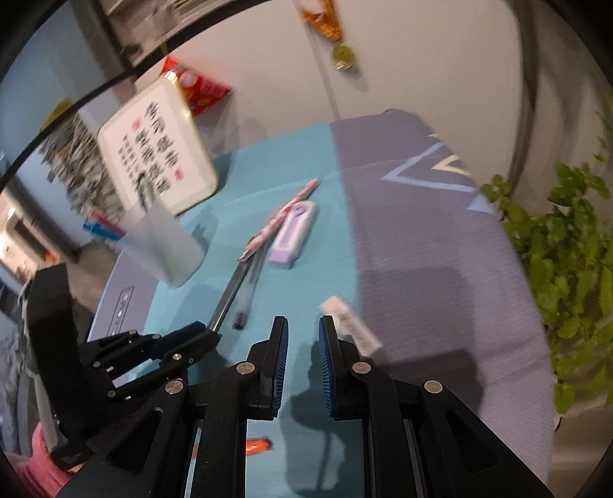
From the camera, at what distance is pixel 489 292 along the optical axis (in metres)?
0.142

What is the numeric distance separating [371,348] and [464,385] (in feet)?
0.239

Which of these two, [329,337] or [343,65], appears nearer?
[329,337]

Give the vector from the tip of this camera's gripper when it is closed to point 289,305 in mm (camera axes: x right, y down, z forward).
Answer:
(-13, 0, 66)

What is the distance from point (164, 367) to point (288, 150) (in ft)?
1.141

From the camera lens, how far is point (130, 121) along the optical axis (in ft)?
0.875

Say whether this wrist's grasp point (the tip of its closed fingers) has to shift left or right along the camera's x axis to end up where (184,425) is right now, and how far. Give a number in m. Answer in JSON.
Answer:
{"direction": "left", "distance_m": 0.038}

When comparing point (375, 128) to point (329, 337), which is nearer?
point (329, 337)

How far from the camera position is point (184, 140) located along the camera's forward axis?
0.984 feet

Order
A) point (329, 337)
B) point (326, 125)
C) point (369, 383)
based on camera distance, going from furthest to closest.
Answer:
point (326, 125)
point (329, 337)
point (369, 383)

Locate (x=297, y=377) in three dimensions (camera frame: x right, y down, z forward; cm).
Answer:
(-0.5, 8.4, 15.7)

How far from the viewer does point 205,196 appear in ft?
1.131

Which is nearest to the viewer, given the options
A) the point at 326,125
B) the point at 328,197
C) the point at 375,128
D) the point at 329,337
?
the point at 329,337

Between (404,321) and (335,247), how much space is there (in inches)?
3.63

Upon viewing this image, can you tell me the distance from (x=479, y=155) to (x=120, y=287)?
2.978ft

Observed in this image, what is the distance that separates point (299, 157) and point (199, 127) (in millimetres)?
440

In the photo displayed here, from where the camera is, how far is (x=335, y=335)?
0.328 ft

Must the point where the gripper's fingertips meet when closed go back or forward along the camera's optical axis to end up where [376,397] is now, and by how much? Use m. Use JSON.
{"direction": "back", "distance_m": 0.068}

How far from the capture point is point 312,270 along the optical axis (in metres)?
0.209

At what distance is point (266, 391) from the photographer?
0.232 ft

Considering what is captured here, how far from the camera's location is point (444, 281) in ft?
0.532

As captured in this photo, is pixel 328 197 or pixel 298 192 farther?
pixel 298 192

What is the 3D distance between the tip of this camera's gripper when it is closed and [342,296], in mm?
63

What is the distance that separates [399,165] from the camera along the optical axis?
0.834ft

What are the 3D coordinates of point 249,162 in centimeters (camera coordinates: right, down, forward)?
(-9.5, -17.2, 37.7)

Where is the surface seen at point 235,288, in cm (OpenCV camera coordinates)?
(-6.8, 2.6, 22.4)

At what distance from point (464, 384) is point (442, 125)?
614 mm
